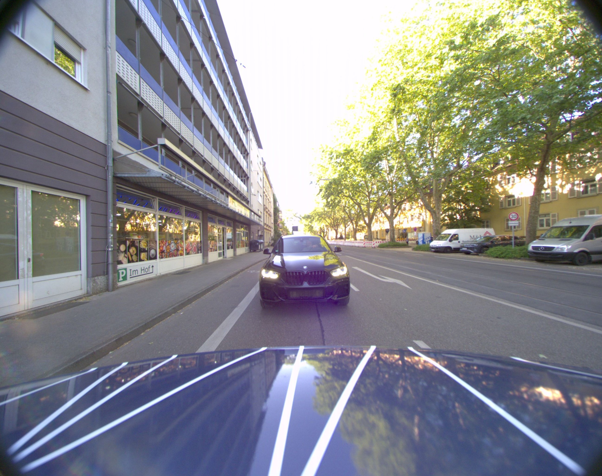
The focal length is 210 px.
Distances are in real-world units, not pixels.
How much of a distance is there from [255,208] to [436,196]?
22.0 m

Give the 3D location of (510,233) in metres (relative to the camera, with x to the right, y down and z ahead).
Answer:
(26.84, -0.92, 27.26)

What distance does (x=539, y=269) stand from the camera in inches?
412

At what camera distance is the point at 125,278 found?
6407 millimetres

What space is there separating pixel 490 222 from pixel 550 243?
2270cm

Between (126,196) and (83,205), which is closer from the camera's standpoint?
(83,205)

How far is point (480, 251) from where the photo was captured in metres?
17.1

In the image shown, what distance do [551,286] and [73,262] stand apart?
13226 mm

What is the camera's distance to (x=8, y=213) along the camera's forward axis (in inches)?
151

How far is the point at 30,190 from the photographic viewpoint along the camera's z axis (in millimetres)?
4015

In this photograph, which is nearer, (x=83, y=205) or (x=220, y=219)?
(x=83, y=205)

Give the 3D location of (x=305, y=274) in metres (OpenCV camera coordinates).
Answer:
(0.06, 0.67, 4.17)

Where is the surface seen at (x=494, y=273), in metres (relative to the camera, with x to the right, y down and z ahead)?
(8.27, 1.43, 9.08)

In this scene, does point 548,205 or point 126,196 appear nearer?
point 126,196

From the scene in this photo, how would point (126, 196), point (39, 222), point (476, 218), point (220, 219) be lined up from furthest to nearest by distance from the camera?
point (476, 218)
point (220, 219)
point (126, 196)
point (39, 222)

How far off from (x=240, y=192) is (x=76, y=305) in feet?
56.7

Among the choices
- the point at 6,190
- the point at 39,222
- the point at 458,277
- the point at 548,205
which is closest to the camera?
the point at 6,190

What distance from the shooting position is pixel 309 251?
21.4 ft

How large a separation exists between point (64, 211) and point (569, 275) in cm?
1664

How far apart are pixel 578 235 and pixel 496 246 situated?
16.8ft

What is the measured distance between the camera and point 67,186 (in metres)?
4.68

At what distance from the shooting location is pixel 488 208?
27.6m

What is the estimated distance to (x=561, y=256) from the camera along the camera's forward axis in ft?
35.9
